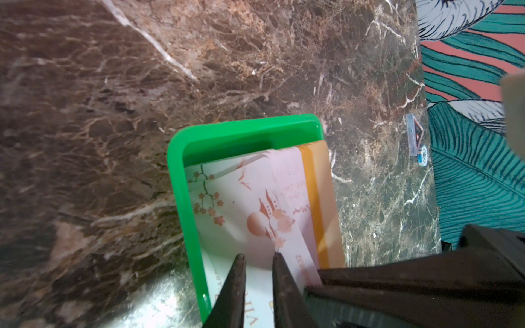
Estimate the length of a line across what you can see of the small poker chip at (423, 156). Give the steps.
Actual size ~ 3.9 cm
Edge pixels: (423, 145), (423, 166)
Size in the image = 166 - 145 = 21 px
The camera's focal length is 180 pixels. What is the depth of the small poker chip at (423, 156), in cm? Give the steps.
Distance = focal length * actual size / size in the image = 180 * 3.9 / 21 = 33.4 cm
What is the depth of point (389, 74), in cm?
29.6
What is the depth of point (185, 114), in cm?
11.1
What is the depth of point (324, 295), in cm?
8.3
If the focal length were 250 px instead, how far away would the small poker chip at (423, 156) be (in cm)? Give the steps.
Distance = focal length * actual size / size in the image = 250 * 3.9 / 21 = 46.4 cm
